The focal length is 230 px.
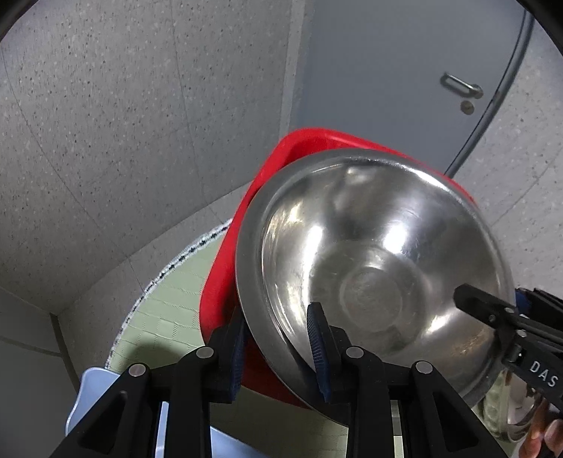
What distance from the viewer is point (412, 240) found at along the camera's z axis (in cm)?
21.9

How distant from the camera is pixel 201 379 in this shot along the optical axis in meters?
0.062

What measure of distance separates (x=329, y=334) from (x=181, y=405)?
2.53 inches

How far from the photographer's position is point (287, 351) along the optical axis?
9.7cm

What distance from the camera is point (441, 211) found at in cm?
19.7

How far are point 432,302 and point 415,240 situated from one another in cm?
6.8

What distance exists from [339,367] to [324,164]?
0.148 meters

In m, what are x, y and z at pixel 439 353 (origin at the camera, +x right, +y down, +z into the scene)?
(0.142, 0.107, 0.150)

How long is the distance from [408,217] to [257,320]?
0.189 m

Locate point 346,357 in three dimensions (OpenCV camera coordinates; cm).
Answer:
(2.5, 4.7, 7.4)

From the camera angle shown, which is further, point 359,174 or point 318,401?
point 359,174

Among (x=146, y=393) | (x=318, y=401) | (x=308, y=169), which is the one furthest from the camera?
(x=308, y=169)

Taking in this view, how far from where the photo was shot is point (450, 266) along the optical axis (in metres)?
0.194

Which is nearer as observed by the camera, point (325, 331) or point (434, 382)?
point (434, 382)

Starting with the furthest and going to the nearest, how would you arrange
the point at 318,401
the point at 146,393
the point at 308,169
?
the point at 308,169 → the point at 318,401 → the point at 146,393

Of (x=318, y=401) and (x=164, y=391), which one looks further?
(x=318, y=401)

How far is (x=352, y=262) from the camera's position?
218mm

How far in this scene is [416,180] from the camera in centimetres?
19.8

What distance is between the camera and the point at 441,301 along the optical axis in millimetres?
187

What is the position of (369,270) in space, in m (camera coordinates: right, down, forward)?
(0.088, 0.040, 0.217)

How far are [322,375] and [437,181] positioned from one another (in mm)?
210

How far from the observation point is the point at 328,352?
79mm

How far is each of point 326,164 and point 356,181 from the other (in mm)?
37
